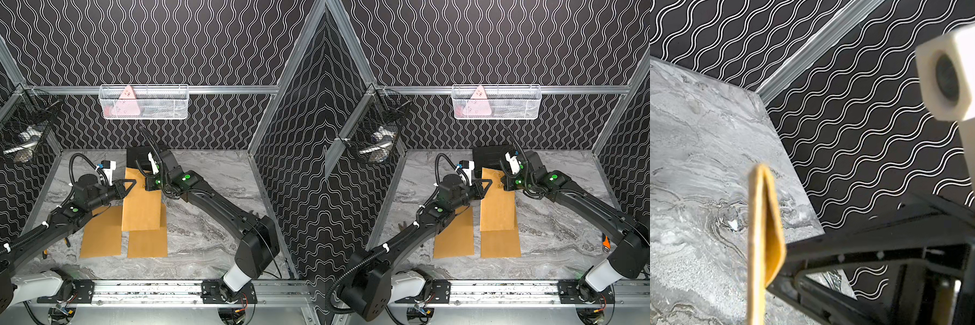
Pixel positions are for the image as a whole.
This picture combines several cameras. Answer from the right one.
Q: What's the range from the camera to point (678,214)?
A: roughly 15.7 inches
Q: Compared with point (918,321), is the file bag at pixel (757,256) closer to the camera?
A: yes
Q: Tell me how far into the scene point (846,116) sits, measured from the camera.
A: roughly 31.1 inches
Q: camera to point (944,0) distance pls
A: roughly 28.0 inches
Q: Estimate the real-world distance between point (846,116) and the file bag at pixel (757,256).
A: roughly 28.6 inches
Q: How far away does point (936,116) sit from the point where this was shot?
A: roughly 6.1 inches
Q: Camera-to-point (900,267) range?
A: roughly 6.0 inches
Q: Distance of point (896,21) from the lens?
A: roughly 29.6 inches
